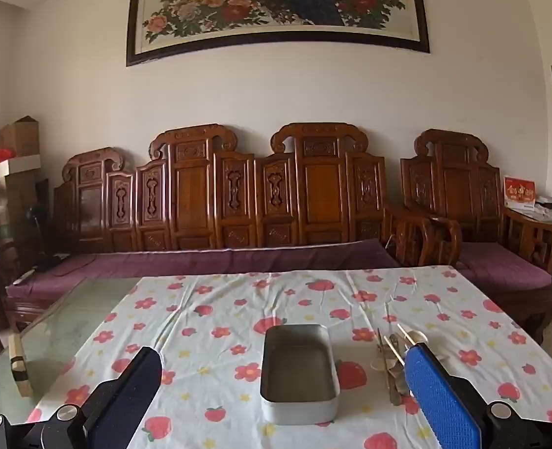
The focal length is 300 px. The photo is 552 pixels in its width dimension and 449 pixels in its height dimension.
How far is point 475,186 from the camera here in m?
1.513

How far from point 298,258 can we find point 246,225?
37.6 centimetres

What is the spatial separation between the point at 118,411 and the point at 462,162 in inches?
74.64

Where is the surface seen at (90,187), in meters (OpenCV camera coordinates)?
(-1.178, -0.267, 1.655)

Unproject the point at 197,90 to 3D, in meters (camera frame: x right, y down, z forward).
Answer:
(-0.448, -0.776, 1.573)

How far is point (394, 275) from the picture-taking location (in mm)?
890

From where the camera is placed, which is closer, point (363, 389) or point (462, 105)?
point (363, 389)

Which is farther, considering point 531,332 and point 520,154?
point 520,154

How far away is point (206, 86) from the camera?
156.6 cm

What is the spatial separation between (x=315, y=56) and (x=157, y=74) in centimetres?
91.5

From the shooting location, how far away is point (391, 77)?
150.0 centimetres

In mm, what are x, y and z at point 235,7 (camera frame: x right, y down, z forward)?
(-241, -1286, 1426)

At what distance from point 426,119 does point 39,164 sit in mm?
2497

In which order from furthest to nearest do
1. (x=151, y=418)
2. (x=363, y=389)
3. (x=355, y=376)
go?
1. (x=355, y=376)
2. (x=363, y=389)
3. (x=151, y=418)

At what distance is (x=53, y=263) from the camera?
1442 mm

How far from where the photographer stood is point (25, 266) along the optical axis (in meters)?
1.324

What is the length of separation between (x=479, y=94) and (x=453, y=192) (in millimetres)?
706

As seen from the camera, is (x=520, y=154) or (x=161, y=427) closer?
(x=161, y=427)

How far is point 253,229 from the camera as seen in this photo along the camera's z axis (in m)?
1.595

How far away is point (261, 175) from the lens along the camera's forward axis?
5.238 ft

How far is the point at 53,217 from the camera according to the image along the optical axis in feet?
5.409

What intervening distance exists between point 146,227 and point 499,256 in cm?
192.5

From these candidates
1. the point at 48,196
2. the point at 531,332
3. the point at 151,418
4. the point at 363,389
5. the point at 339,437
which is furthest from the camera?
the point at 48,196
